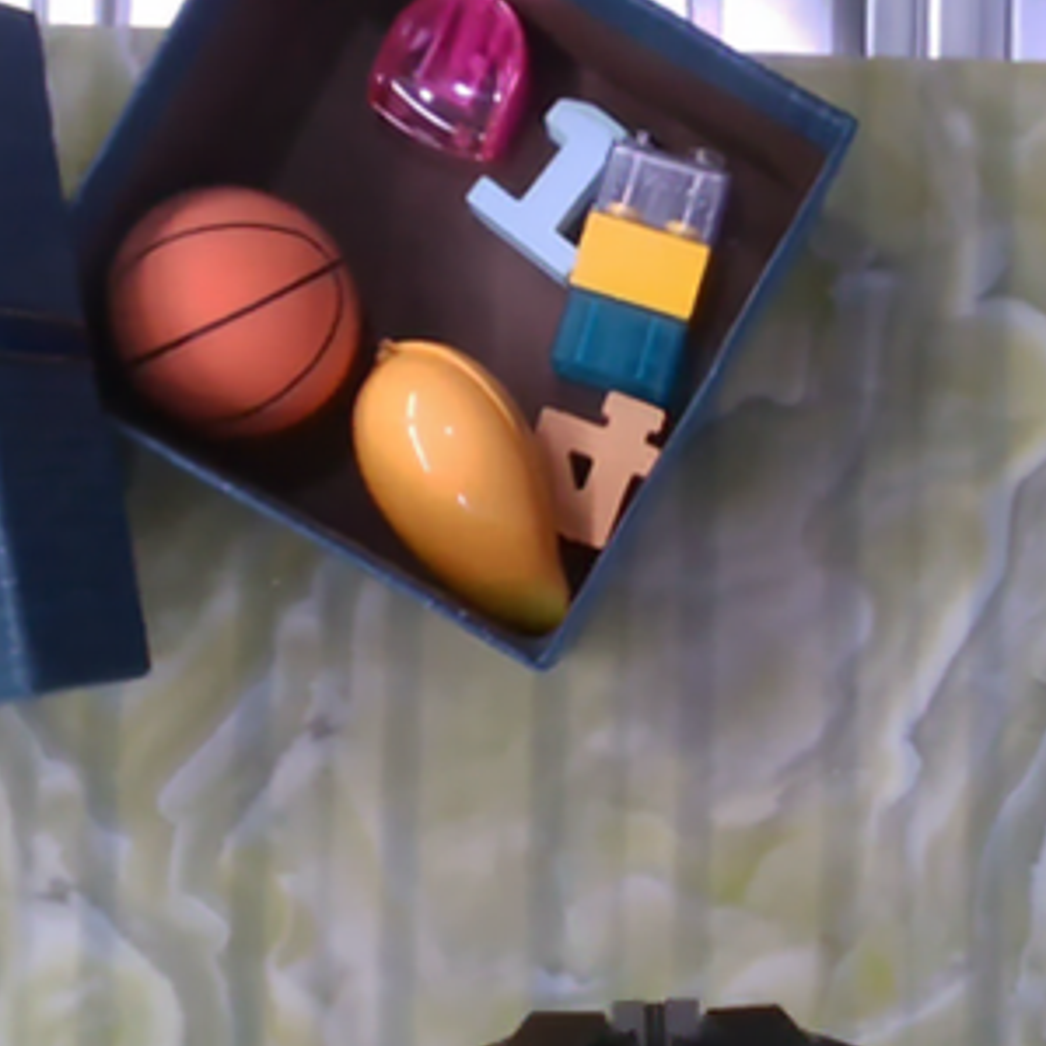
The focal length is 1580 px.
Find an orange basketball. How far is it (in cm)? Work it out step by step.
Position in the image: (236, 316)
Edge pixels: (110, 313), (358, 313)
Apparent span = 358 - 110 = 248 px
True span ≈ 5.7 cm
Depth = focal length · true span / apparent span = 1580 · 5.7 / 248 = 36.3 cm
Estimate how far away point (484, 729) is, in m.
0.431
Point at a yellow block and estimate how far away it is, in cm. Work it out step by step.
Position in the image: (641, 264)
Edge pixels: (577, 246), (701, 285)
Apparent span = √((701 - 577)² + (285 - 246)²) = 130 px
True span ≈ 3.3 cm
Depth = focal length · true span / apparent span = 1580 · 3.3 / 130 = 40.1 cm
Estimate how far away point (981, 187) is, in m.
0.435
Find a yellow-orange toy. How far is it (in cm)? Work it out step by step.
Position in the image: (446, 446)
Edge pixels: (396, 527), (537, 449)
Apparent span = √((537 - 396)² + (527 - 449)²) = 161 px
True span ≈ 4.1 cm
Depth = focal length · true span / apparent span = 1580 · 4.1 / 161 = 40.2 cm
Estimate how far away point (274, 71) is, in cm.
41.2
